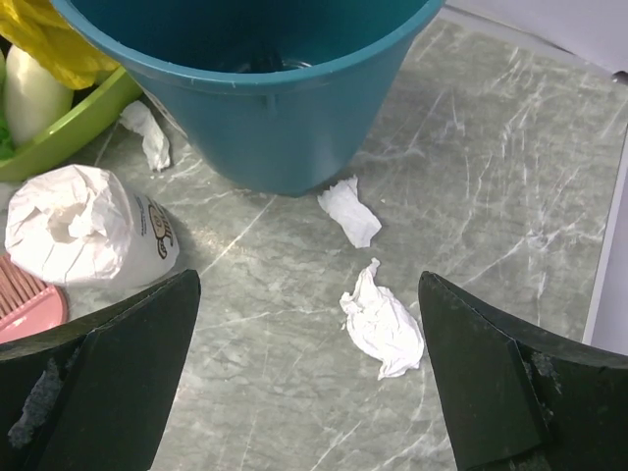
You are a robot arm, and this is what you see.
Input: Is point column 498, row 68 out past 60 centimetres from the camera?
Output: nope
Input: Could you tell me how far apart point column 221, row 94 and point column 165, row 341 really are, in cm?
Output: 13.2 centimetres
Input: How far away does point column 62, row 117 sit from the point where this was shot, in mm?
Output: 376 millimetres
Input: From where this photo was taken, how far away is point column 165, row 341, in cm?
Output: 11.7 centimetres
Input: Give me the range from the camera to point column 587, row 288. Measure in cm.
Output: 44.6 centimetres
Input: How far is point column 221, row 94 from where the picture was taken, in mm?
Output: 198 millimetres
